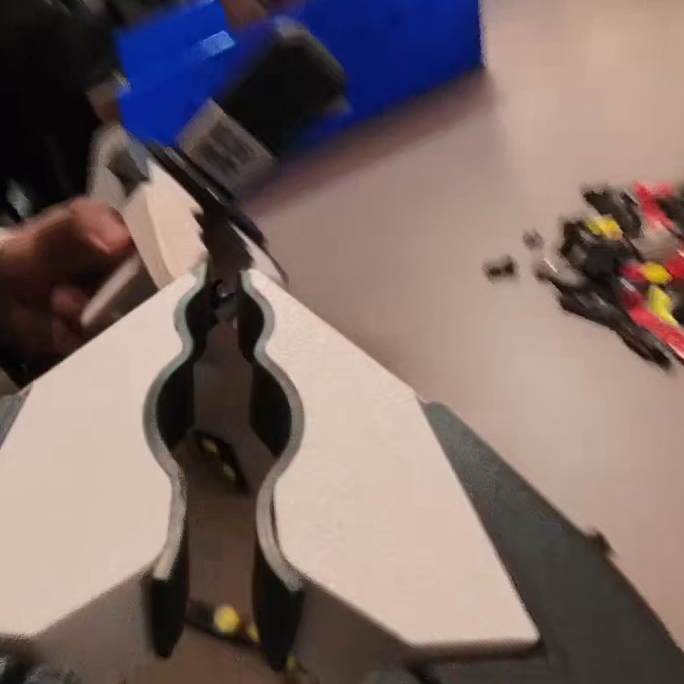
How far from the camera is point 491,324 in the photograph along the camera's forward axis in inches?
12.42

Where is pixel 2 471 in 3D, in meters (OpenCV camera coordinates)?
(-0.043, 0.016, 0.076)

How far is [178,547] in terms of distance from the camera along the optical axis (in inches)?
2.81

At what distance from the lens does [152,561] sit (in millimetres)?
69

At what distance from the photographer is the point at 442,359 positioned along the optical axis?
306 mm

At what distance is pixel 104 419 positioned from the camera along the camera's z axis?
0.086 metres

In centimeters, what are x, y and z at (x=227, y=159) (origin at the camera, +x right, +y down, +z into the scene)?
(-6.0, -9.1, 32.1)

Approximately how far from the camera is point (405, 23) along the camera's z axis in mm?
490

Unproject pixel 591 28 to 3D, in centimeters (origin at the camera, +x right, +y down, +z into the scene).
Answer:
(17.5, -22.9, 51.7)

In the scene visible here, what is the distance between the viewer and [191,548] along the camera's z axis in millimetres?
264

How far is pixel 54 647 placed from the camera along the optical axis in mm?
60

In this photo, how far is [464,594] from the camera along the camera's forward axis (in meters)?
0.072
